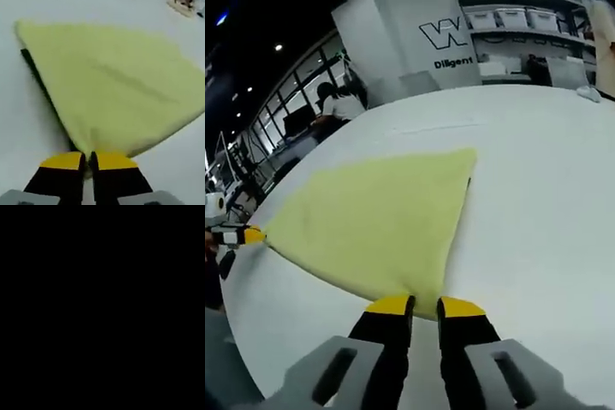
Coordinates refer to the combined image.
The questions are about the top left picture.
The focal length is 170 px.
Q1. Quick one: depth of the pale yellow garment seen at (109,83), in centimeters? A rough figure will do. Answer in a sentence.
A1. Looking through the camera, the pale yellow garment seen at (109,83) is about 19 centimeters away.

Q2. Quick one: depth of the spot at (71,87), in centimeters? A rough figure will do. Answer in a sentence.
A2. Looking through the camera, the spot at (71,87) is about 17 centimeters away.

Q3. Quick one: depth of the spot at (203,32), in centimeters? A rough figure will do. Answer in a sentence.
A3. Looking through the camera, the spot at (203,32) is about 85 centimeters away.

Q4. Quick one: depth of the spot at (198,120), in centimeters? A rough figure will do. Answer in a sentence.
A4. Looking through the camera, the spot at (198,120) is about 24 centimeters away.

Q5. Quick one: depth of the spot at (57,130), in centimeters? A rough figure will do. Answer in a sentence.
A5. Looking through the camera, the spot at (57,130) is about 15 centimeters away.

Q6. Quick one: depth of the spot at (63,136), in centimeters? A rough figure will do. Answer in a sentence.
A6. Looking through the camera, the spot at (63,136) is about 15 centimeters away.

